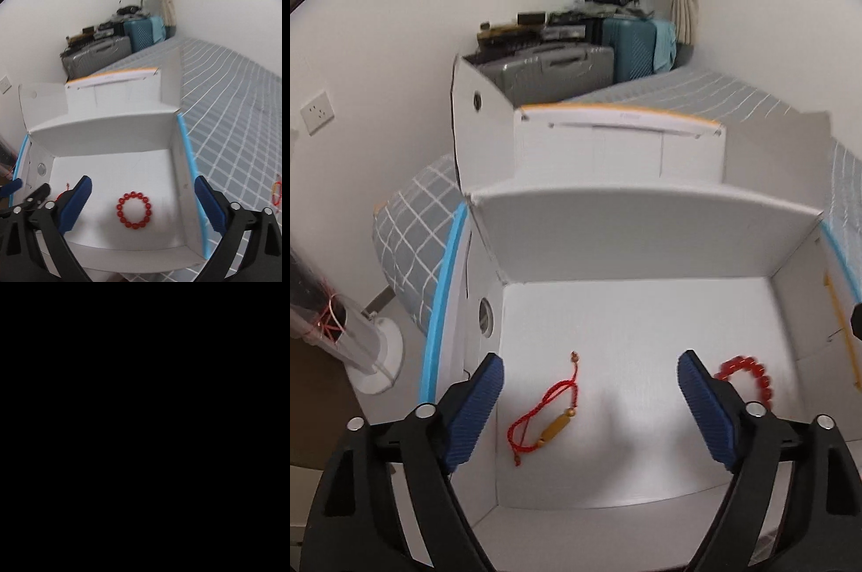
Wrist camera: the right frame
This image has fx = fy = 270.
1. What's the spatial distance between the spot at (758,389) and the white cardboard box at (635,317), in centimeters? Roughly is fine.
It's about 15 cm.
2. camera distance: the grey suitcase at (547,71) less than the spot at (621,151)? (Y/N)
N
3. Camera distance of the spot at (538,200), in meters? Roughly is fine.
0.19 m or so.
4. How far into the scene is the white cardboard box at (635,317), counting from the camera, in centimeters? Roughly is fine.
Looks like 26 cm.
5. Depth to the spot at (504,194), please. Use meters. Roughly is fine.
Estimated at 0.18 m.
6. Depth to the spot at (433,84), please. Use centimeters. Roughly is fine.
56 cm from the camera.
